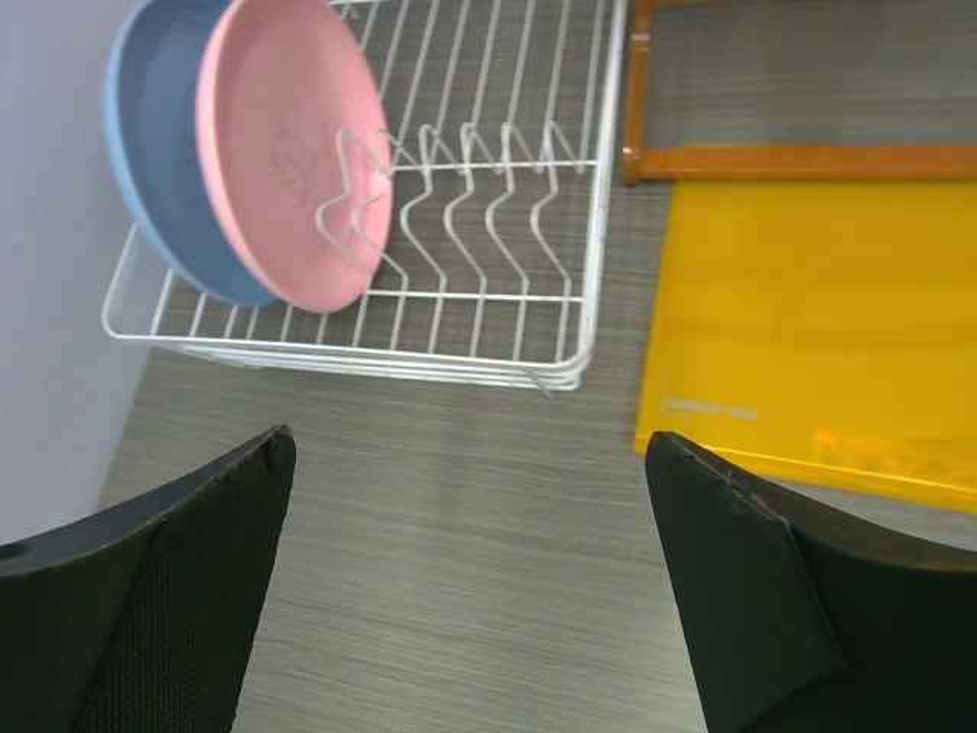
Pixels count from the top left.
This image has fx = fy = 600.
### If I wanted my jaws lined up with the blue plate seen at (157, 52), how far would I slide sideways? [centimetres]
left: 18.2

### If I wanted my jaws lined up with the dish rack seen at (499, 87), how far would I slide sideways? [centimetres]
right: 1.5

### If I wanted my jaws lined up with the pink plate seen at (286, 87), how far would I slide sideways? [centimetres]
left: 12.0

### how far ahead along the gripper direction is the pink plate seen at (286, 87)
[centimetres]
28.8

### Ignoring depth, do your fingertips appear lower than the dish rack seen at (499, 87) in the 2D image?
yes

